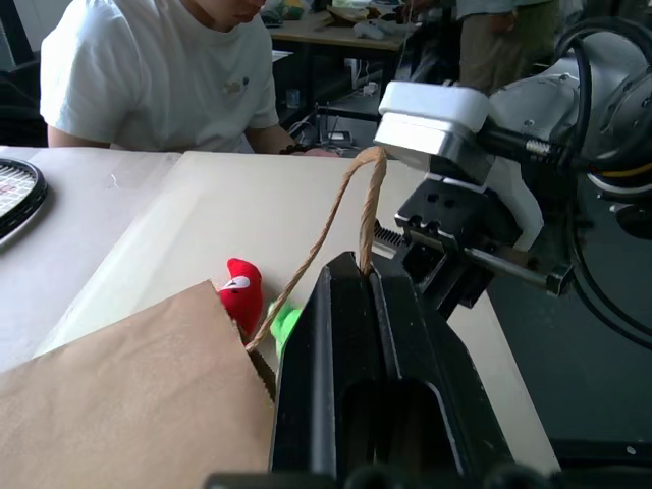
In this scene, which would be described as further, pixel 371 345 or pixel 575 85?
pixel 575 85

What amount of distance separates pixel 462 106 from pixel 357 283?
10.8 cm

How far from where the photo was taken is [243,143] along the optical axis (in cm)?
89.6

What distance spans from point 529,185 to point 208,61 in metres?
0.706

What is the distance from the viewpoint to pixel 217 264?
1.319 feet

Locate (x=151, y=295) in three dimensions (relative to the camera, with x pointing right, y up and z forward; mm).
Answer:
(-157, -45, 363)

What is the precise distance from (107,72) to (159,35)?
0.344 feet

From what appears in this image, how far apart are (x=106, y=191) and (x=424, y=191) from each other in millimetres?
451

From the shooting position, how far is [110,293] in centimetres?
36.3

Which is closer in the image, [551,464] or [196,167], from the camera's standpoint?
[551,464]

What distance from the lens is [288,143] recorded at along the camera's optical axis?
37.35 inches

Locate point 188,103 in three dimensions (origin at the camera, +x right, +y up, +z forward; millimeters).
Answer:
(-254, 266, 746)

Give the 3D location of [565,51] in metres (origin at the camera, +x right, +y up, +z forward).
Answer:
(0.144, 0.117, 0.239)

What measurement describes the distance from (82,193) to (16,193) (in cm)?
6.8

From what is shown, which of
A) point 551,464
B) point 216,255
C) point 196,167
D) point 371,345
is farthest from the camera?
point 196,167

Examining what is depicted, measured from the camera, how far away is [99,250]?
413 mm

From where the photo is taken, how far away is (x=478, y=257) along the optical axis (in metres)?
0.187

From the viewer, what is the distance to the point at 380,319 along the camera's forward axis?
0.069m

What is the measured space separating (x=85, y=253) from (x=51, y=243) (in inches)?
1.65

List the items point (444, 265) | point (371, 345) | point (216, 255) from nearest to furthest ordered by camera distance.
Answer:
point (371, 345) < point (444, 265) < point (216, 255)

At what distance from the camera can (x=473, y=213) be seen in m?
0.187

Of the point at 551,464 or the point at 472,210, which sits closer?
the point at 472,210

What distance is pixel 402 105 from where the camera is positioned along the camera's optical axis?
17.0 centimetres
